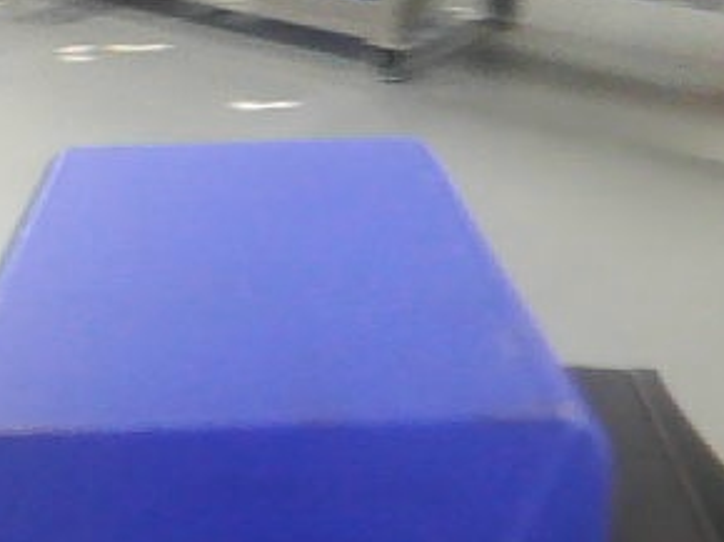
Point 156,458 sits 8 cm from the camera.
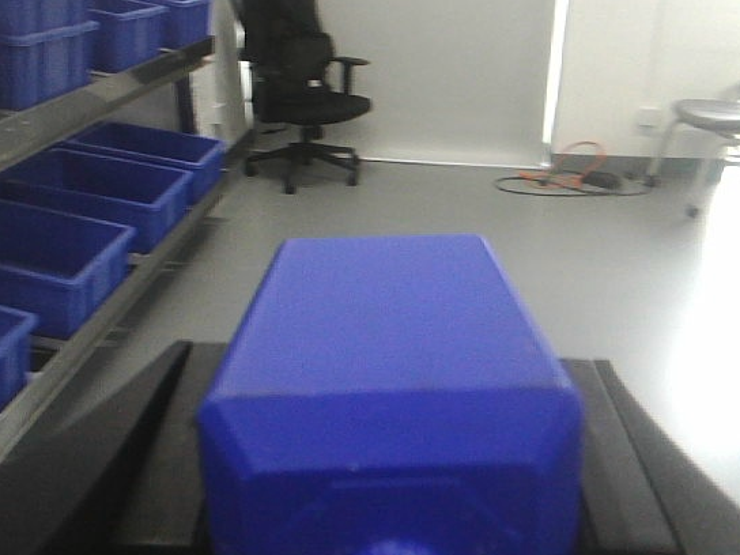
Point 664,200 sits 310 cm from the camera.
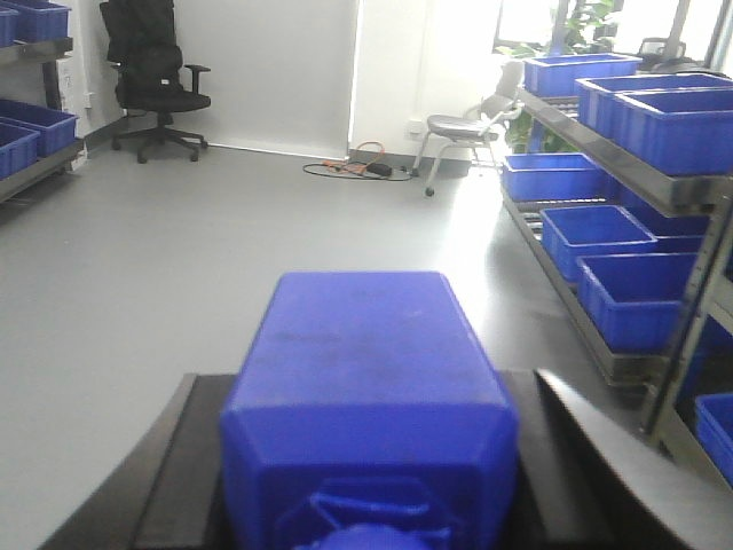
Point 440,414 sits 7 cm from the camera.
